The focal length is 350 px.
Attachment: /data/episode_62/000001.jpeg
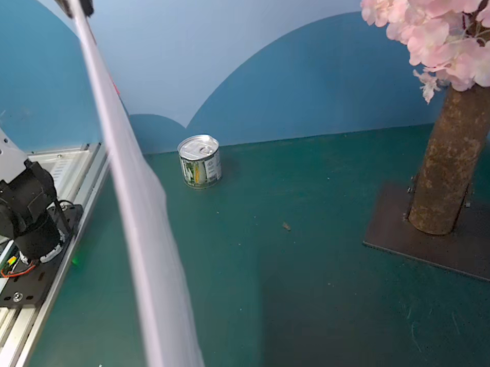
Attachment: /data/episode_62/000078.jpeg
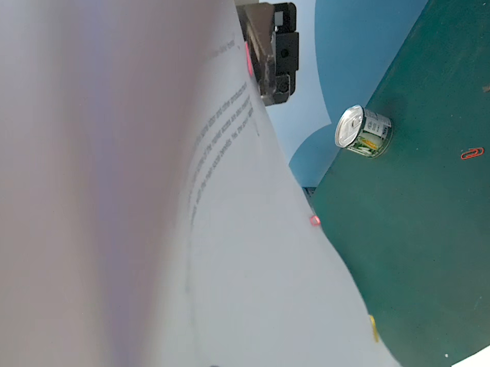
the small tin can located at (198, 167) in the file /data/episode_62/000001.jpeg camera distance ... 630mm
